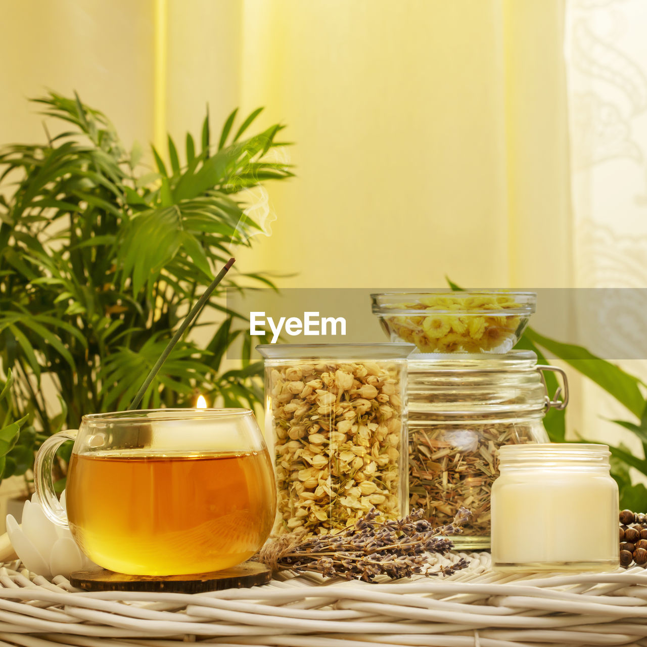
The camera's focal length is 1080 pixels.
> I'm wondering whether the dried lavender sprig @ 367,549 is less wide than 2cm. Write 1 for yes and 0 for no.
0
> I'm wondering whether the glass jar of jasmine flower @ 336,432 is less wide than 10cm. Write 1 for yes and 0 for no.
1
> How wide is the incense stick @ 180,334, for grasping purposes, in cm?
~0.3cm
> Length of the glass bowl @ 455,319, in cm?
~10.3cm
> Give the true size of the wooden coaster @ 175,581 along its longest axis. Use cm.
~10.5cm
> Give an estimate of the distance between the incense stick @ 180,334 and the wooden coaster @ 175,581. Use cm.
~12.8cm
